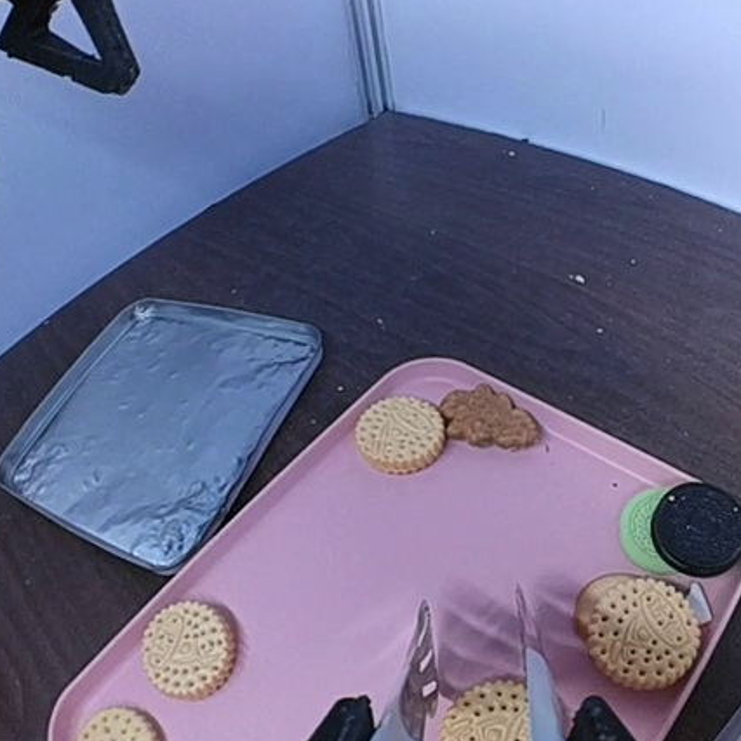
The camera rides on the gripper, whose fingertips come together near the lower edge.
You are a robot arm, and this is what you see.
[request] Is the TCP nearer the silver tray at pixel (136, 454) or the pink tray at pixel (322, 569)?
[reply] the pink tray
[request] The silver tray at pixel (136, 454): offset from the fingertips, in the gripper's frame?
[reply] 201 mm left / 69 mm down / 222 mm forward
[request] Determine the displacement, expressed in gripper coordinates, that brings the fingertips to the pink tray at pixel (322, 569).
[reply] 68 mm left / 91 mm down / 153 mm forward
